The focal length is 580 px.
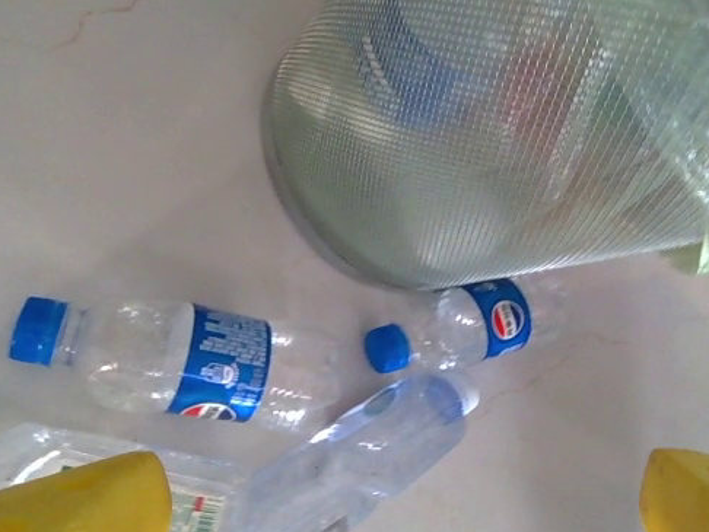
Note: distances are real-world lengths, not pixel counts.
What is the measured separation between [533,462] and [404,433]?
13.2 cm

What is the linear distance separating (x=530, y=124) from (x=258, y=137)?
0.21 metres

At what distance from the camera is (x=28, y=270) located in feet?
0.98

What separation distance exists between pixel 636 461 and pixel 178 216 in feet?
1.50

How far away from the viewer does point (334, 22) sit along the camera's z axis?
0.974 feet

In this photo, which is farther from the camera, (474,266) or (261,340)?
(474,266)

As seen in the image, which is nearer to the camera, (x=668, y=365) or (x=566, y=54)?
(x=566, y=54)

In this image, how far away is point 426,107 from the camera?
0.26 meters

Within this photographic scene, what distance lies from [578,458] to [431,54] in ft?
1.25

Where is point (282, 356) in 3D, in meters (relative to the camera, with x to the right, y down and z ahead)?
(-0.037, 0.047, 0.299)

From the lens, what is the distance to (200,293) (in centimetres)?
34.1

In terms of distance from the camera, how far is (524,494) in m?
0.44

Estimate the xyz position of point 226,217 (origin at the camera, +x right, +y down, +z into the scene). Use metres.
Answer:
(-0.078, -0.030, 0.360)

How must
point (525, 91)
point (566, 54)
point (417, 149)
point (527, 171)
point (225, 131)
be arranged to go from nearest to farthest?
point (566, 54), point (525, 91), point (527, 171), point (417, 149), point (225, 131)

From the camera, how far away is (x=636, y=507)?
1.652 feet

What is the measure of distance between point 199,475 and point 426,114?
0.637ft

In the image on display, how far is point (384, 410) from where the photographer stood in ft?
1.21

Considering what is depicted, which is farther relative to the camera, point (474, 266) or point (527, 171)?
point (474, 266)

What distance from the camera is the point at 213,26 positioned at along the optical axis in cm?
38.2

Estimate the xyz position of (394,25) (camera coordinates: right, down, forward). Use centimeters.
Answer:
(1.8, -10.5, 25.0)

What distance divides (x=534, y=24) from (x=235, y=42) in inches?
9.71

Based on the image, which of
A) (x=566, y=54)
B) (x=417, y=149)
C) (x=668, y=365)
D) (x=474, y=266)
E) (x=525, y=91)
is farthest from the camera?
(x=668, y=365)

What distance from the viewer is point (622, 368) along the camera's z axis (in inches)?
20.99
